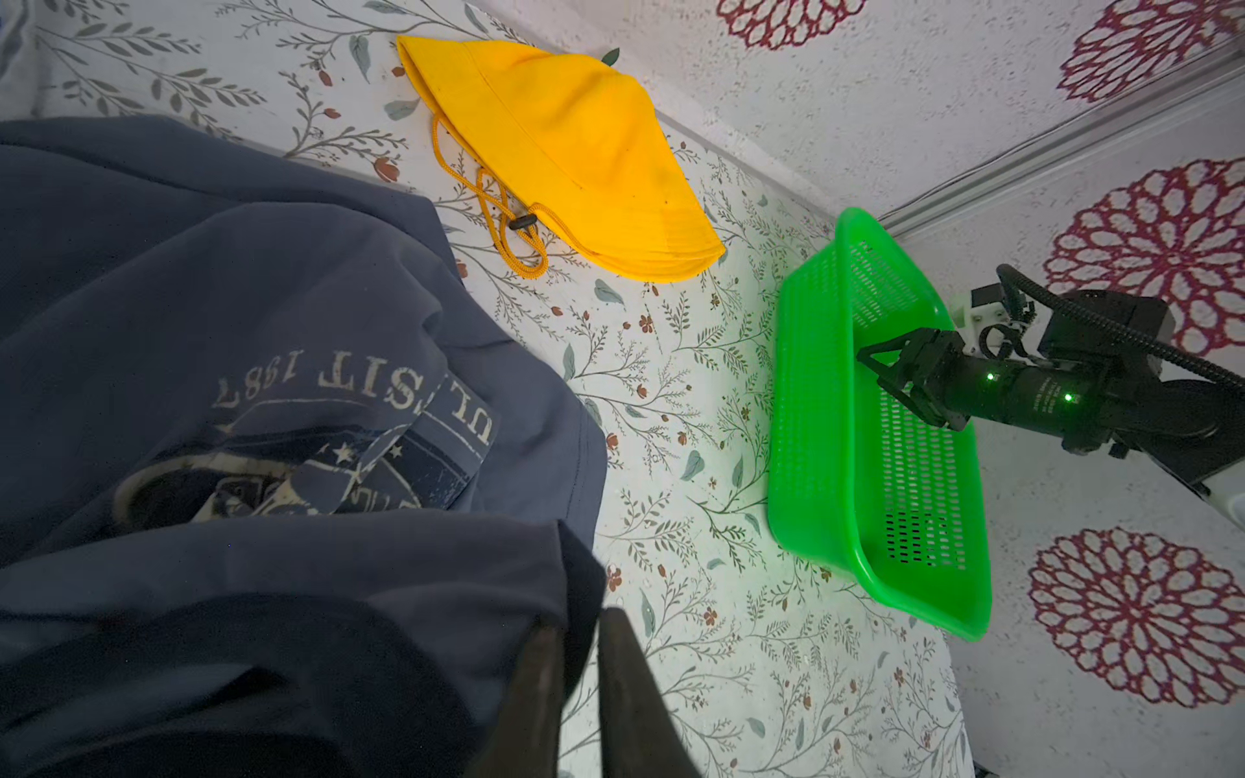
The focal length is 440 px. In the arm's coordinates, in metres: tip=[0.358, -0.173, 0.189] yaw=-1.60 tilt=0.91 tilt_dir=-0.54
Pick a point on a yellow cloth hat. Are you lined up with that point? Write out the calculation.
Yellow cloth hat: at (555, 122)
Going straight down, the gripper lands at: (403, 570)
Offset right in the picture: about 0.072 m
Offset up in the picture: about 0.306 m
Picture right, in the arm's axes = (cos(yaw), sin(yaw)) = (cos(-1.60), sin(-1.60)) = (-0.029, -1.000)
Picture up, in the arm's axes = (-sin(yaw), cos(yaw)) = (1.000, -0.029)
Move = offset right * picture right + offset up * picture up = 0.072 * (-0.029, -1.000) + 0.306 * (1.000, -0.029) = (0.304, -0.081) m
Target = tip + move = (0.358, -0.173) + (0.304, -0.081) = (0.662, -0.254) m
Distance to move = sqrt(0.304^2 + (-0.081)^2) = 0.315 m
Lined up (within 0.02 m)? 0.315 >= 0.02, so no
